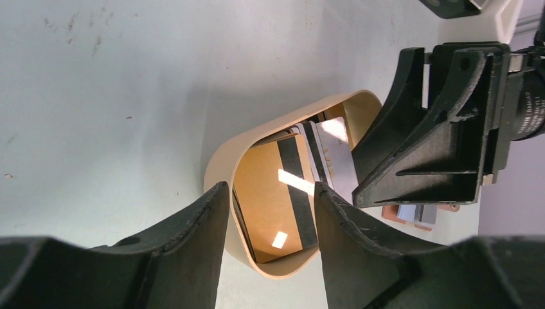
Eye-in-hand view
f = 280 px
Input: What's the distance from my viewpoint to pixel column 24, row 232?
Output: 5.2 in
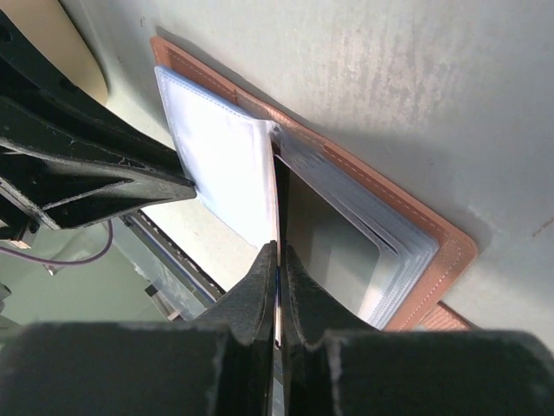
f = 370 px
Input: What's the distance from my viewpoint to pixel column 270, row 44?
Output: 4.8 in
